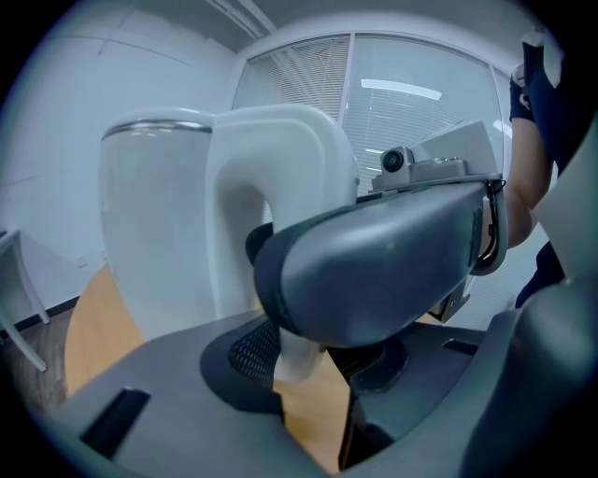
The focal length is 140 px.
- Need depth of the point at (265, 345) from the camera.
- Approximately 0.071m
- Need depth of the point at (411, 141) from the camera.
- Approximately 0.551m
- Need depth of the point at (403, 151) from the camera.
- Approximately 0.082m
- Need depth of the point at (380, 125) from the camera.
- Approximately 0.600m
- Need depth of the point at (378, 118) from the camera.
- Approximately 0.590m
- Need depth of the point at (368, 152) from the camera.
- Approximately 0.678m
